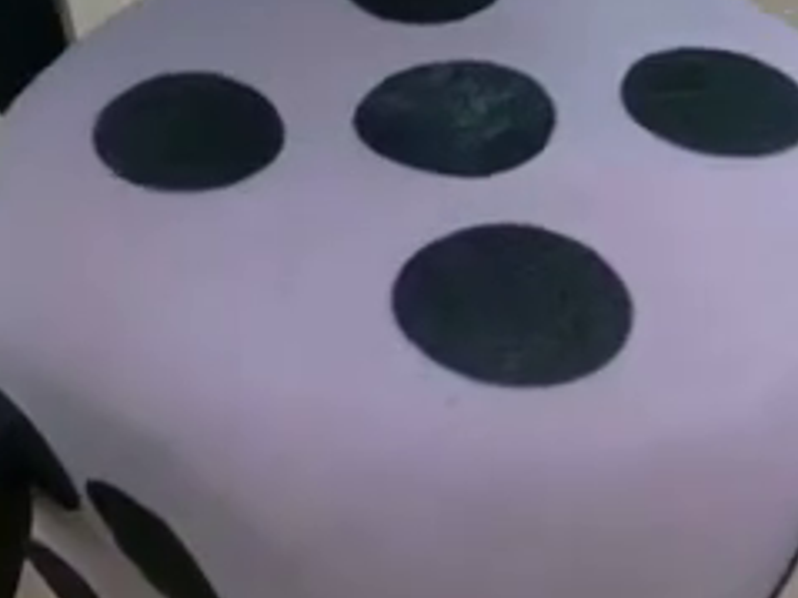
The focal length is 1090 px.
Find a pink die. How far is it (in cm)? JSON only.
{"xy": [452, 258], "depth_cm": 7.7}
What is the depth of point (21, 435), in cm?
9.4
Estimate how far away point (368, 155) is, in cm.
8.3
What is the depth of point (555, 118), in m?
0.09
